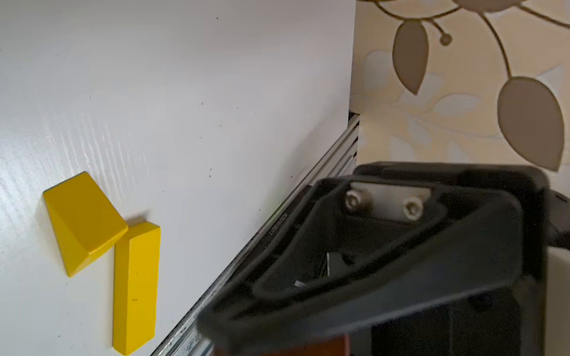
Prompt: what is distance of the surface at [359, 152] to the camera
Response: 30.3 inches

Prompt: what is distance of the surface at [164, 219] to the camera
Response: 12.5 inches

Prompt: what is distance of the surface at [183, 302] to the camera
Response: 14.4 inches

